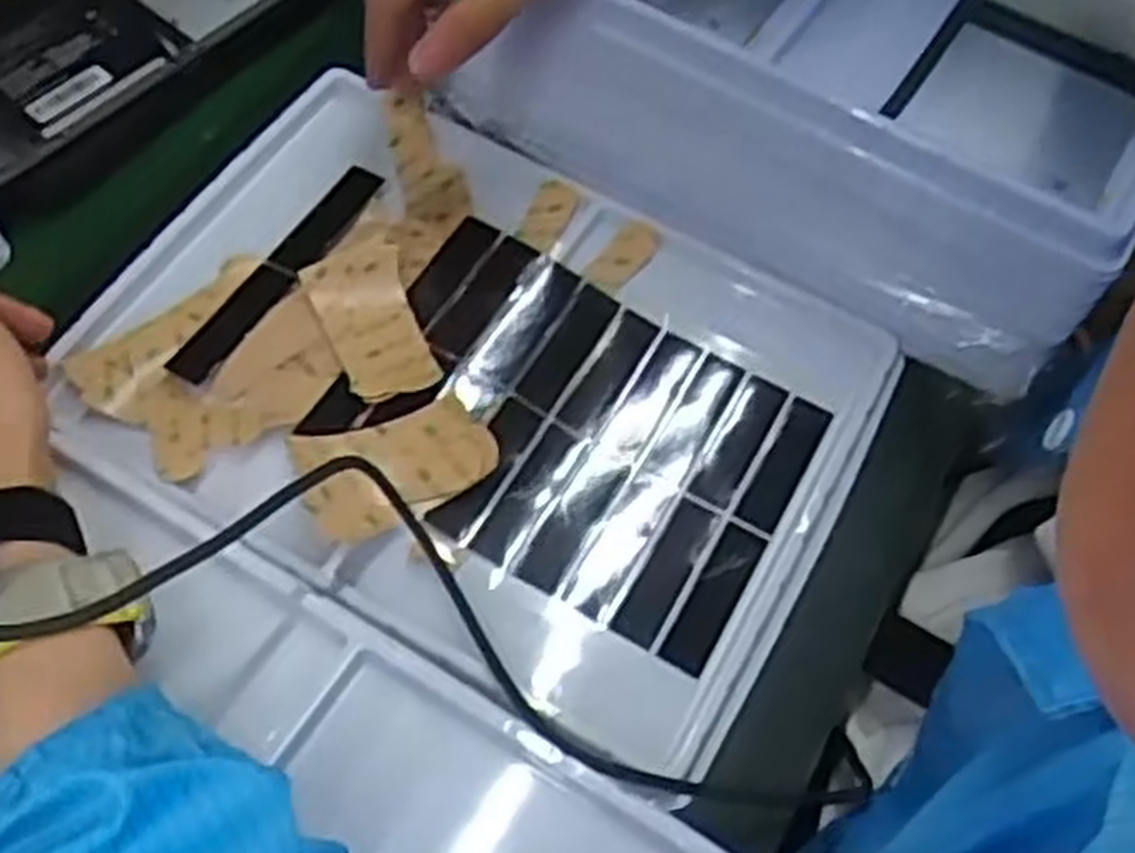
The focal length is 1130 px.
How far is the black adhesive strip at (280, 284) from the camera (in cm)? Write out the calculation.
Endpoints: (374, 173), (180, 379)
Actual size ≈ 13.0 cm
Size in the image = sqrt((374 - 180)^2 + (379 - 173)^2) = 283 px
Depth = focal length * actual size / size in the image = 1130 * 13.0 / 283 = 51.9 cm
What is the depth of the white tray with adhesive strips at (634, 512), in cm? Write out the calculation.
Endpoints: (122, 272), (796, 609)
Actual size ≈ 33.3 cm
Size in the image = sqrt((796 - 122)^2 + (609 - 272)^2) = 754 px
Depth = focal length * actual size / size in the image = 1130 * 33.3 / 754 = 49.9 cm
